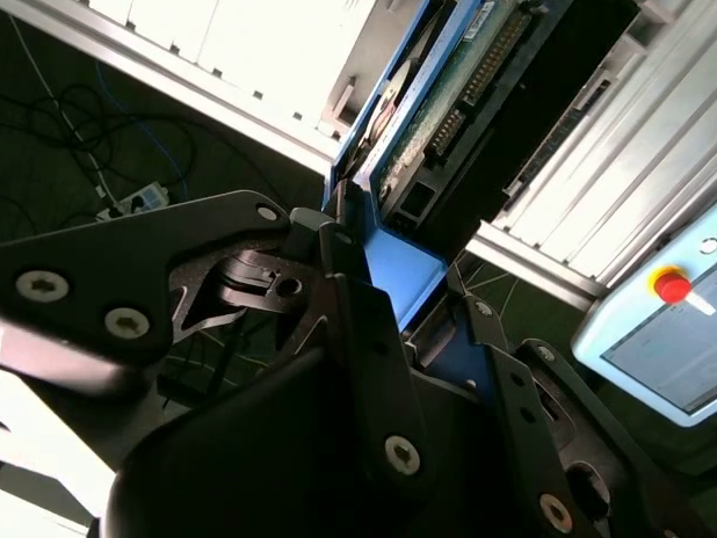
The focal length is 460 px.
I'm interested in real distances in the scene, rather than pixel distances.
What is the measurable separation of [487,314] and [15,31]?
1.502 meters

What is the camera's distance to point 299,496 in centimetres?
6.0

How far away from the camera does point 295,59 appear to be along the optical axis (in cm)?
40.0

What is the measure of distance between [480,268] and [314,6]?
120.8 centimetres

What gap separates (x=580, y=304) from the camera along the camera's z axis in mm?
523

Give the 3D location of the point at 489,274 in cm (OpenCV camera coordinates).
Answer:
(42.4, 1.7, 149.6)

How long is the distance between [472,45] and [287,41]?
31.1 cm

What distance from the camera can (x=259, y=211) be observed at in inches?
4.27

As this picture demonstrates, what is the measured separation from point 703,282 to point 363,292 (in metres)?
0.509

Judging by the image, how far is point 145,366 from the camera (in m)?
0.065

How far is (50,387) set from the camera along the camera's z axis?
0.065 meters

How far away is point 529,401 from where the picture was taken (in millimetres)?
92

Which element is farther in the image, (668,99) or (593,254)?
(593,254)

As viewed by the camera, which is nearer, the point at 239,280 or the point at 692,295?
the point at 239,280

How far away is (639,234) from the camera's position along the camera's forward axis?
47.7cm

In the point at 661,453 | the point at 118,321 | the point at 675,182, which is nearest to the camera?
the point at 118,321

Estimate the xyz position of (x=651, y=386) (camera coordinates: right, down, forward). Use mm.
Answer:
(346, 139, 541)

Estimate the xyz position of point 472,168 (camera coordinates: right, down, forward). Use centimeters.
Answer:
(3.1, -2.7, 12.3)

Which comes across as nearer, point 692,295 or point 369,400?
point 369,400

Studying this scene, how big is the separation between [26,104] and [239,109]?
46.32 inches

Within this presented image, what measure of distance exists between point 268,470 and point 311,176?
51.60 inches

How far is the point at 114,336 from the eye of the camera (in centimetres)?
6.5

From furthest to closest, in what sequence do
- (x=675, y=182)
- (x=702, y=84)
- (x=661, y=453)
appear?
(x=661, y=453) → (x=675, y=182) → (x=702, y=84)
